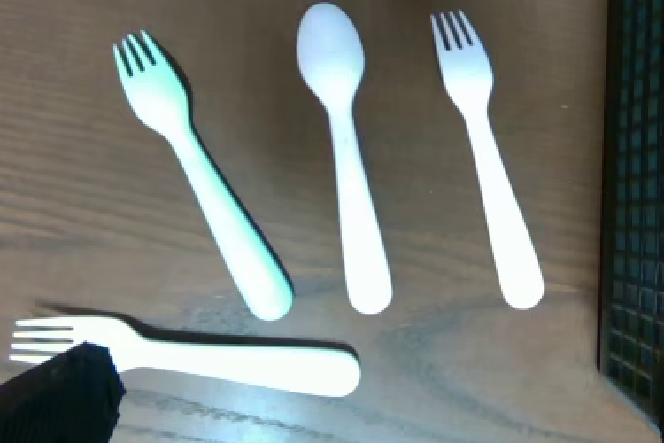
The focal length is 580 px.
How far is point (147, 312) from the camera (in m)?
0.280
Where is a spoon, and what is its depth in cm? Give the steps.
Location: (330, 48)
Edge pixels: (320, 3), (381, 311)
Size in the image = sqrt((381 - 320)^2 + (311 - 3)^2) = 314 px
True size: about 16.1 cm
Depth = focal length * true size / size in the image = 580 * 16.1 / 314 = 29.7 cm
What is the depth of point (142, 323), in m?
0.279
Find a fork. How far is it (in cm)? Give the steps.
Location: (464, 62)
Edge pixels: (450, 13), (531, 305)
Size in the image = sqrt((531 - 450)^2 + (305 - 13)^2) = 303 px
True size: about 15.9 cm
Depth = focal length * true size / size in the image = 580 * 15.9 / 303 = 30.4 cm
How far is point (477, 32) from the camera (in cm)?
30.7
